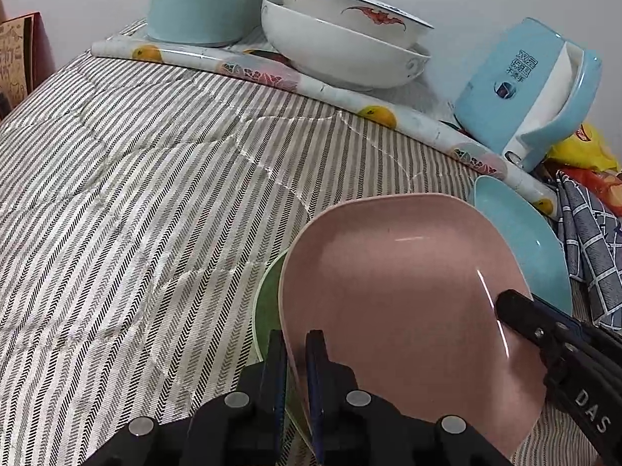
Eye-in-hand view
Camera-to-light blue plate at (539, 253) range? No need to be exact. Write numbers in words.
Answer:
Two hundred forty-seven millimetres
